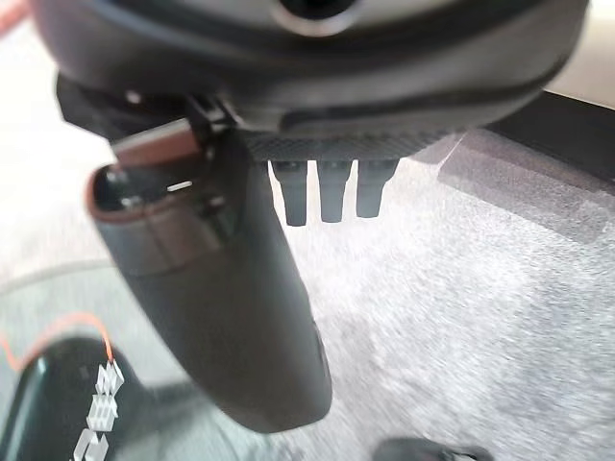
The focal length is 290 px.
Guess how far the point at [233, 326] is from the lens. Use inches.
2.5 in
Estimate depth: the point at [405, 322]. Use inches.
21.3 in
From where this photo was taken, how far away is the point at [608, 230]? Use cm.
55.0 cm
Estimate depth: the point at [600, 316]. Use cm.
48.9 cm
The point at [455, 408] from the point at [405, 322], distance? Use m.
0.151 m
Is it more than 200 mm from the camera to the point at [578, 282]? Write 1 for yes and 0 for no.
1
